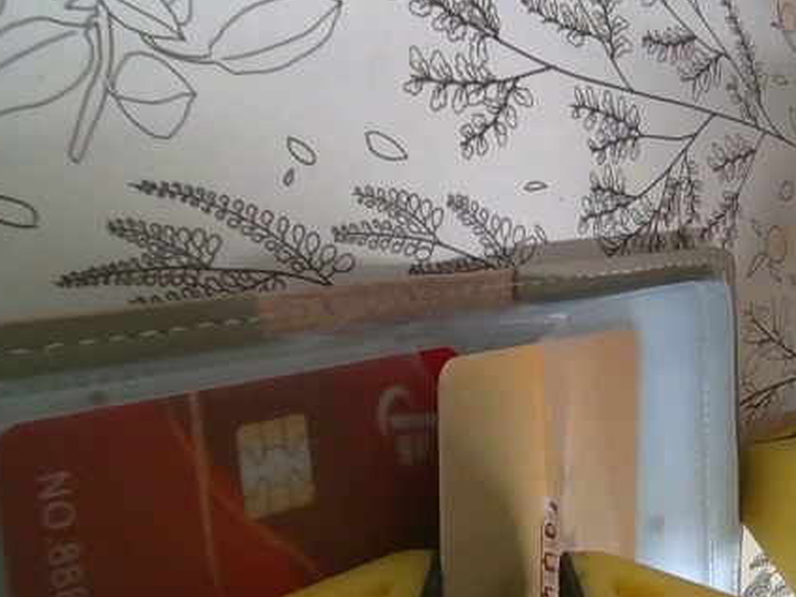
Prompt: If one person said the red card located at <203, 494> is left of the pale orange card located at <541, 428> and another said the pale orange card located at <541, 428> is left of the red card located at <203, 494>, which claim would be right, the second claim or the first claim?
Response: the first claim

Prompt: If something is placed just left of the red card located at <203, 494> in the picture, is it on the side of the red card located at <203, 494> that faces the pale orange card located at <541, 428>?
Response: no

